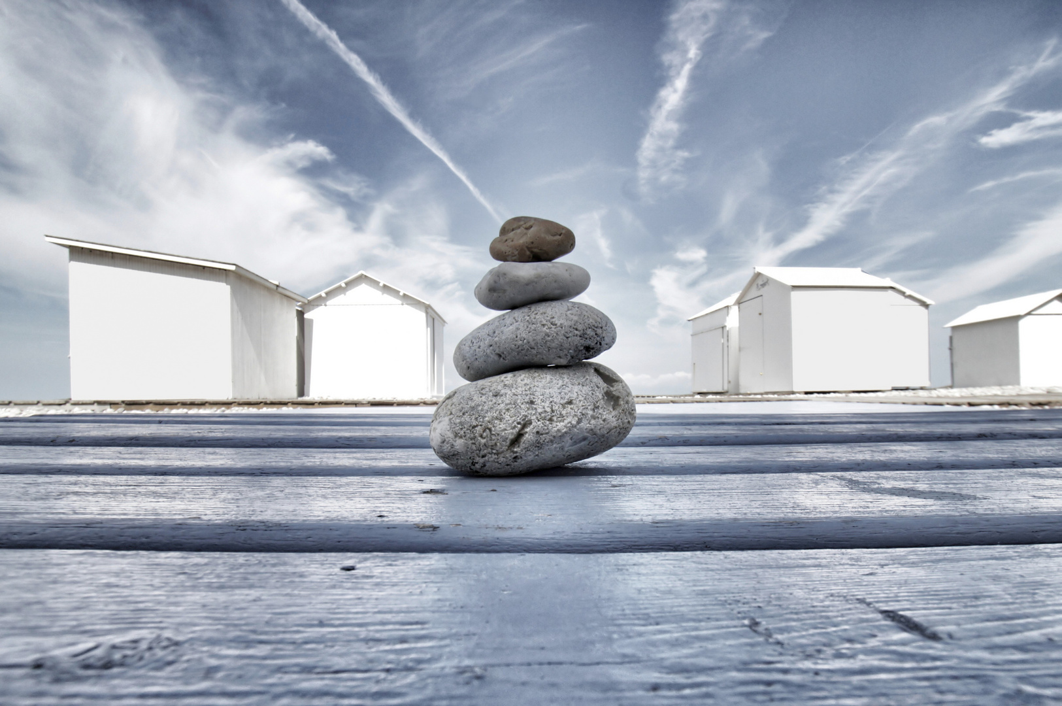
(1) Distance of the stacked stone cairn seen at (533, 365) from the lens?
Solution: about 0.326 metres
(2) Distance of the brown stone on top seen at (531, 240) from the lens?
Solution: about 0.337 metres
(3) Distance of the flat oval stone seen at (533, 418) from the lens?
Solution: about 0.303 metres
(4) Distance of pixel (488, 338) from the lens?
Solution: about 0.326 metres
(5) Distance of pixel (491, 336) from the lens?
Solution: about 0.325 metres
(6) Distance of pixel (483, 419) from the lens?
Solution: about 0.304 metres
